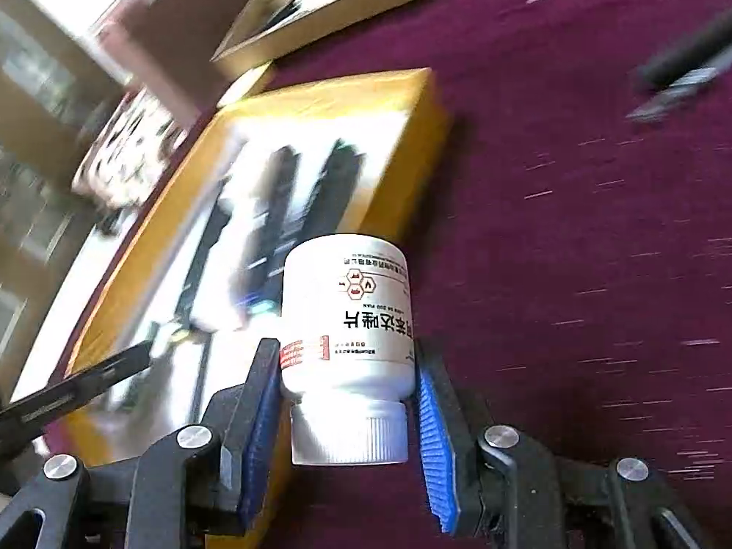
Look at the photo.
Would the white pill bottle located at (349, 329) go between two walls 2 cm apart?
No.
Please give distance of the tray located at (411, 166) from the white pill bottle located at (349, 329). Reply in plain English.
Roughly 17.1 cm in a straight line.
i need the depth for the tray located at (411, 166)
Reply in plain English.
Roughly 25.6 cm.
